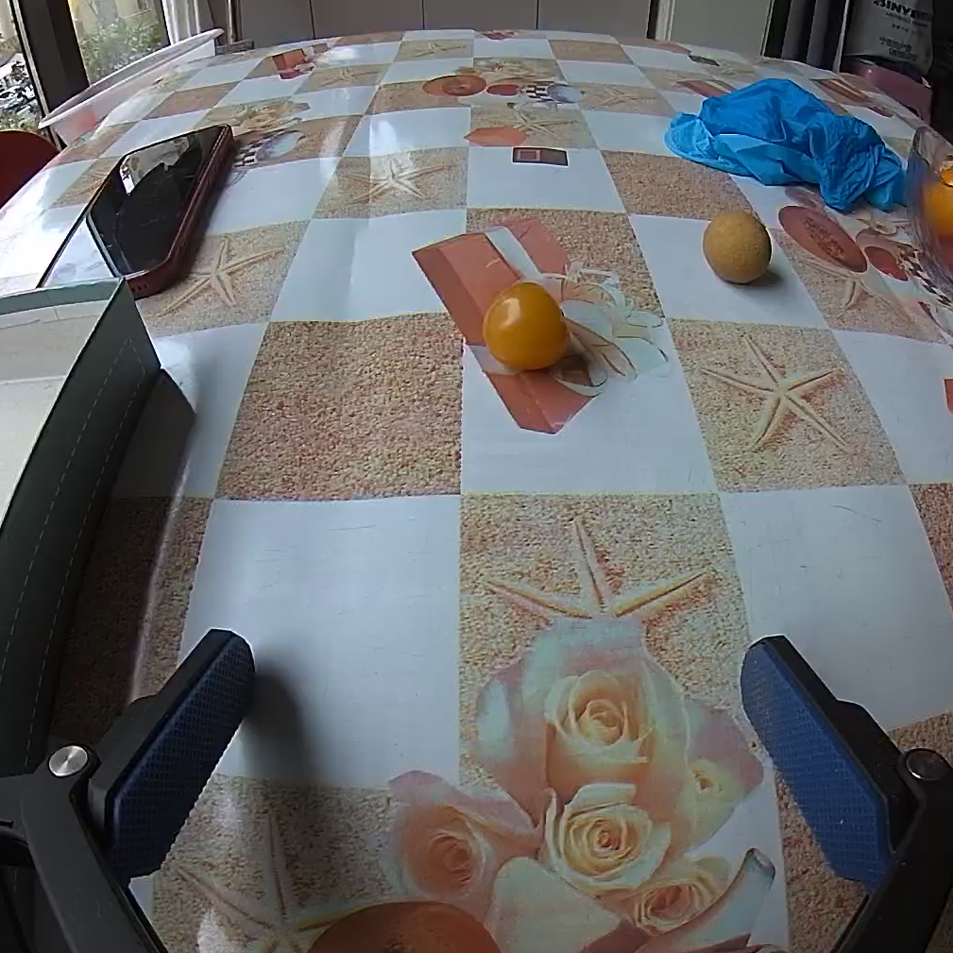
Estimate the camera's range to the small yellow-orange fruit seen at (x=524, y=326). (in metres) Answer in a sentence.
From the viewpoint of this photo, the small yellow-orange fruit seen at (x=524, y=326) is 0.147 metres away.

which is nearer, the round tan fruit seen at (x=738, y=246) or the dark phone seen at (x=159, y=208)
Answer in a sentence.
Measured from the camera, the closer of the round tan fruit seen at (x=738, y=246) and the dark phone seen at (x=159, y=208) is the round tan fruit.

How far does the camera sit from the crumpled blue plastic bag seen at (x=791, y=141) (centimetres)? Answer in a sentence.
The distance between the lens and the crumpled blue plastic bag seen at (x=791, y=141) is 22.8 centimetres.

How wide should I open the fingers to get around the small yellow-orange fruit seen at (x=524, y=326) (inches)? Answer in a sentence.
The estimated width of the small yellow-orange fruit seen at (x=524, y=326) is 0.9 inches.

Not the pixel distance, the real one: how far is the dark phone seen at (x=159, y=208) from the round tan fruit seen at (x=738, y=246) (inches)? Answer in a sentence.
distance from the dark phone seen at (x=159, y=208) to the round tan fruit seen at (x=738, y=246) is roughly 9.5 inches

